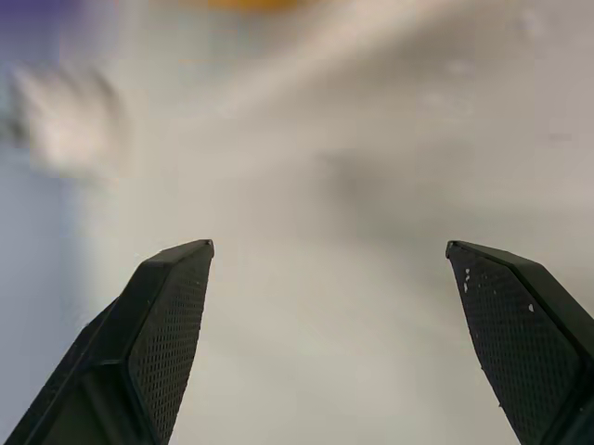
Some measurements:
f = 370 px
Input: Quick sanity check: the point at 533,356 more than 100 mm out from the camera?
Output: Nope.
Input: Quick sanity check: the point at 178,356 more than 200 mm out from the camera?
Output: Nope.
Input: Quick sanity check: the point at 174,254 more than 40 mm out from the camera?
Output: Yep.
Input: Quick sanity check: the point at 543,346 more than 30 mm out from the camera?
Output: Yep.
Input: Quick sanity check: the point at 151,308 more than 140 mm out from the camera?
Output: Nope.
